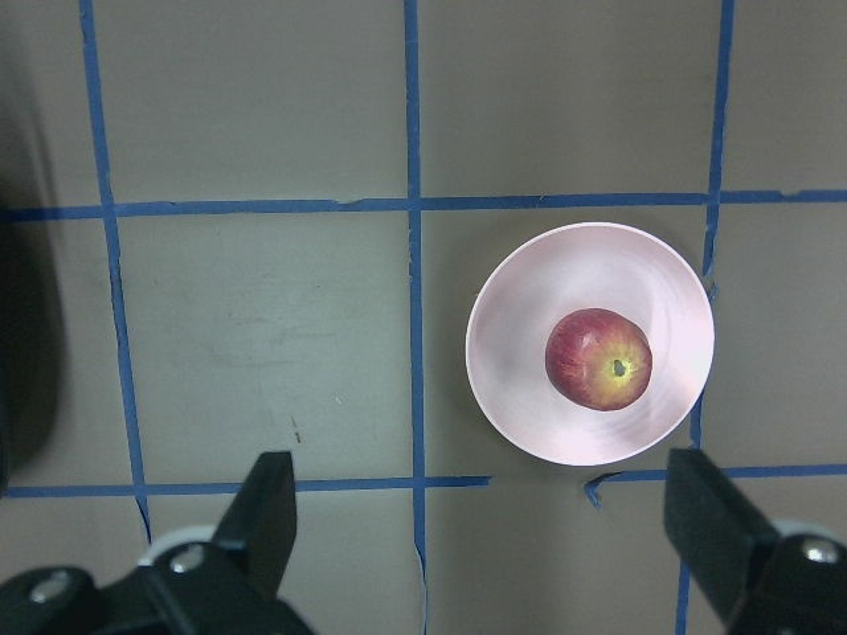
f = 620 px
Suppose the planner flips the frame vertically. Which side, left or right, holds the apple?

Right.

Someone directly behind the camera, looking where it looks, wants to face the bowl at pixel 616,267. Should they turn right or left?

Right.

